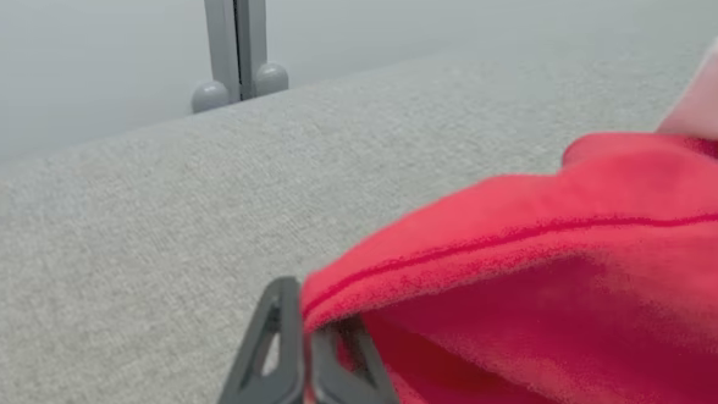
(1) Tell me how far into the scene the surface at (65,49) sits, measured from the camera. Round it. Reply in plain English.
Solution: The camera is 21 inches from the surface at (65,49).
(2) Estimate the camera's range to the surface at (81,66). Round it. Reply in plain English.
Solution: Looks like 21 inches.
(3) Tell me which of the surface at (371,150) and the surface at (633,95) sits nearer to the lens. Reply in plain English.
Solution: The surface at (371,150) is closer.
(4) I want to know how far the surface at (22,148) is from the camera. Round it. Reply in plain English.
Solution: Roughly 21 inches.
